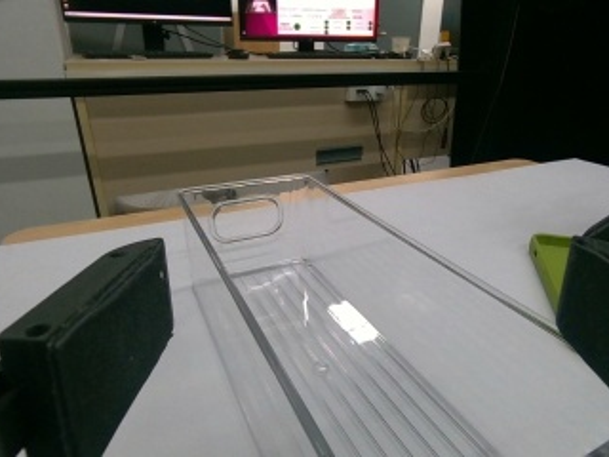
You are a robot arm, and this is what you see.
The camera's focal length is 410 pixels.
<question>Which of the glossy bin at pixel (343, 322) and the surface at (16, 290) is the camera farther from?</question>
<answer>the surface at (16, 290)</answer>
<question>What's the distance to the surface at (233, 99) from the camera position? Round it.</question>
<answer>144 centimeters</answer>
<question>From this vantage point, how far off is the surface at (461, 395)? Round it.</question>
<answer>20 centimeters</answer>
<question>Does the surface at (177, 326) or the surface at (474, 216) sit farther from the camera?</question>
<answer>the surface at (474, 216)</answer>
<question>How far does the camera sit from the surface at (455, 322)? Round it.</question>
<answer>19 centimeters</answer>
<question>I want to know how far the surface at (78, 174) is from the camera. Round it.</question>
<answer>130 centimeters</answer>
